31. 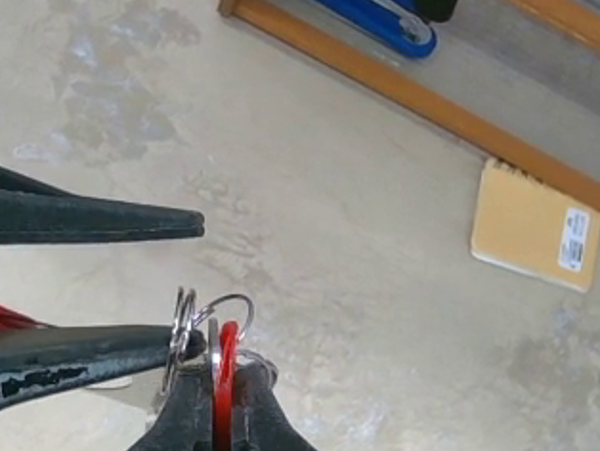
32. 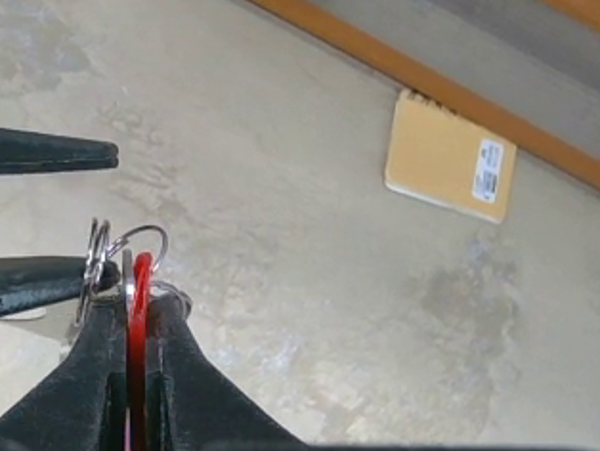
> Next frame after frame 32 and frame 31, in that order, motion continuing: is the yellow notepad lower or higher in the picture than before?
Lower.
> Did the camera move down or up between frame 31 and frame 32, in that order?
Down.
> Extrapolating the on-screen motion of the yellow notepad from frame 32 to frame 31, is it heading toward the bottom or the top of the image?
The bottom.
